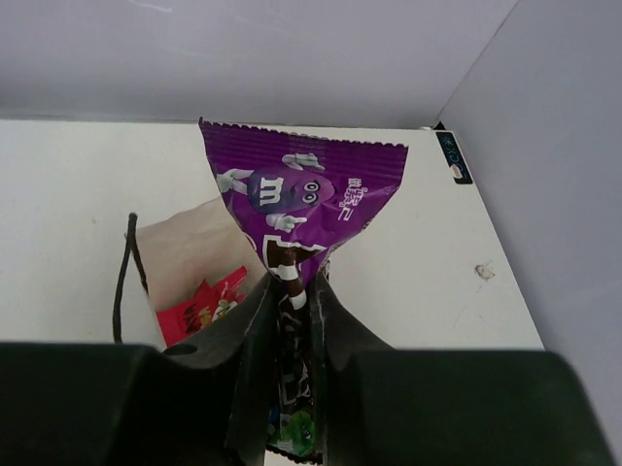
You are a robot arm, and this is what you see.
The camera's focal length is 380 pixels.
Roughly how far is the point at (450, 202) from the point at (492, 36) in the actual scene? Approx. 9.9 in.
the depth at the point at (450, 202)? Approx. 23.5 in.
depth of the point at (544, 218) Approx. 20.3 in.
Which is the more faraway one, the point at (488, 242) or the point at (567, 207)? The point at (488, 242).
Is the point at (532, 315) in excess of 30 in from the lens? Nope.
Compared with the point at (492, 36), is the point at (393, 170) closer to the camera? Yep.
